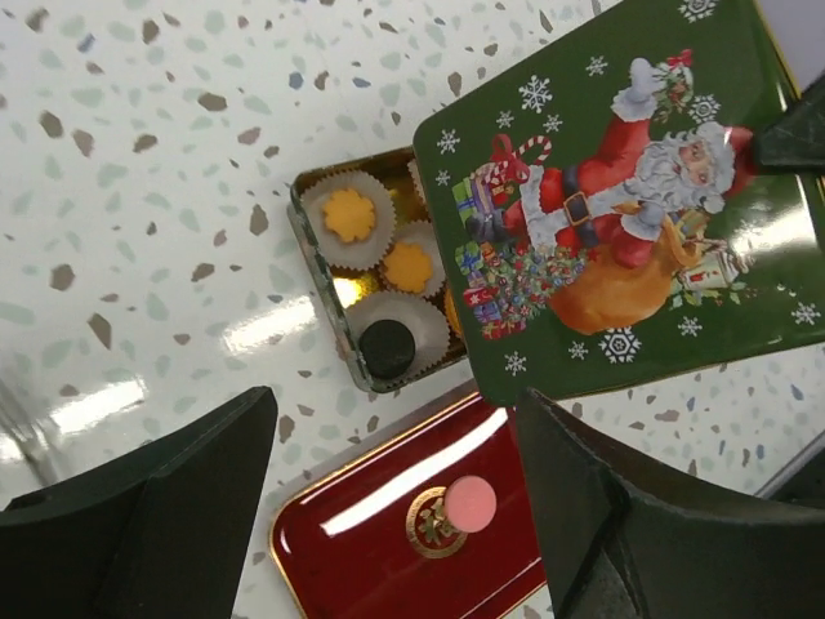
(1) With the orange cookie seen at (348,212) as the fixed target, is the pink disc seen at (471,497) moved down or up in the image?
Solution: up
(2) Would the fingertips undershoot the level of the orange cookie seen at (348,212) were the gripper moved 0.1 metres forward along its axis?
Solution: yes
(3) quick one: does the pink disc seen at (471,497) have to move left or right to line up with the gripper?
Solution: left
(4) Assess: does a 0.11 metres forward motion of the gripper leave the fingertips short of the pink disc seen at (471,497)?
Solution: no
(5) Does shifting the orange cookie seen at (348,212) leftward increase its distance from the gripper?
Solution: yes
